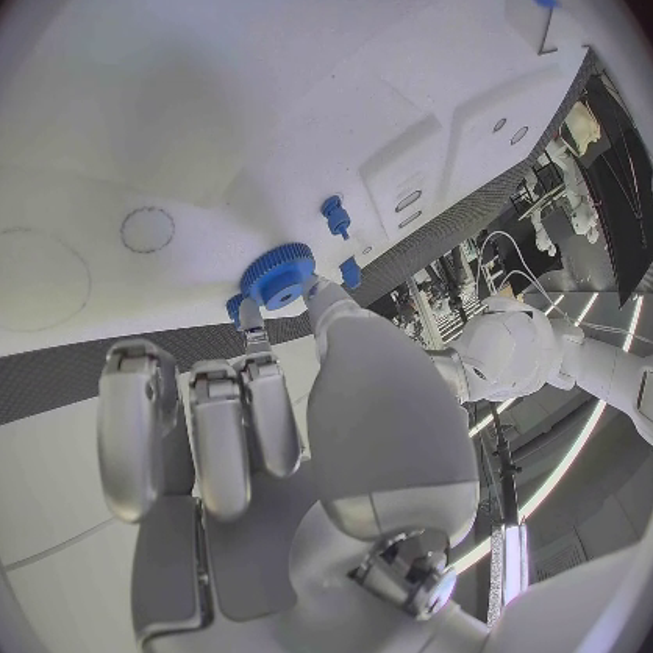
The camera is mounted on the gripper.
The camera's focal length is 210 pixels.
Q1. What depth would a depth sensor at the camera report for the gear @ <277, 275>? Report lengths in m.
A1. 0.146m

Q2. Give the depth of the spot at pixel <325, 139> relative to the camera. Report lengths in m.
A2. 0.081m

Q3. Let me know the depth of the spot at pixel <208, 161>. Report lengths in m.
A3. 0.061m

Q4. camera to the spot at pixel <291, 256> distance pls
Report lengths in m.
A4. 0.143m

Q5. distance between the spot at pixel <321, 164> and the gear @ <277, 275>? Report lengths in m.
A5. 0.071m

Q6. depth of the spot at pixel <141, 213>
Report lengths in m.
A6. 0.058m

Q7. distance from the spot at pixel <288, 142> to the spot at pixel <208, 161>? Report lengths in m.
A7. 0.033m

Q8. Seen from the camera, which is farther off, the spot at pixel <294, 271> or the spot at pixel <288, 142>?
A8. the spot at pixel <294, 271>

